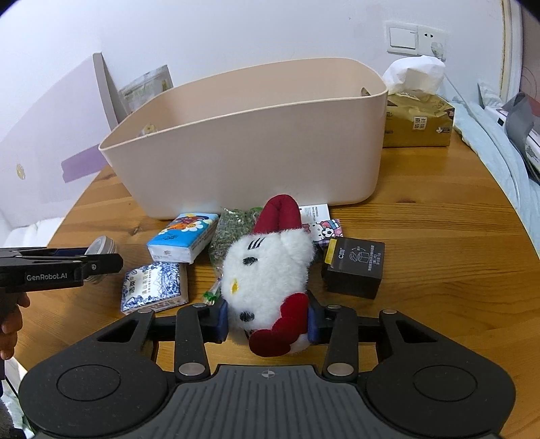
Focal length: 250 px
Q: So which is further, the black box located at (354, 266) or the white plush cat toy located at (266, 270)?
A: The black box.
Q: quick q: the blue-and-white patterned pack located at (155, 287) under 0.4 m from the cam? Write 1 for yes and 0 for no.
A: 1
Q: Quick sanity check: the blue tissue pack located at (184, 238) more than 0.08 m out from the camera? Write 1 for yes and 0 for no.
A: 1
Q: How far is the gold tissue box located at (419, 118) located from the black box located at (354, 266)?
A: 0.236 m.
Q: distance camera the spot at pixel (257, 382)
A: 0.053 m.
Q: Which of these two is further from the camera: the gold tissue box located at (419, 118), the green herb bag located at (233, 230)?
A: The gold tissue box.
